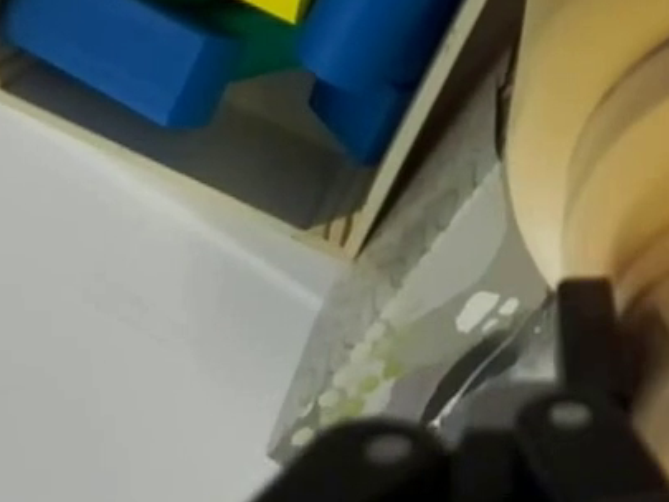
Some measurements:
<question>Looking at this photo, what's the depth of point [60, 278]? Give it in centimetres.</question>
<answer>Roughly 43.7 centimetres</answer>
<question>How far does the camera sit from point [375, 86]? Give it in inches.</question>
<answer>Roughly 14.7 inches</answer>
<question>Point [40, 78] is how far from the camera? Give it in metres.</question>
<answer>Roughly 0.393 metres</answer>
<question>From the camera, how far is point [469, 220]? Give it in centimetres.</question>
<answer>Roughly 29.7 centimetres</answer>
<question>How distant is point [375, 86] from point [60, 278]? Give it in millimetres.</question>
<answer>Roughly 136 millimetres</answer>
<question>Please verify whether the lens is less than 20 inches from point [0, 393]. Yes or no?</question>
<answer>Yes</answer>
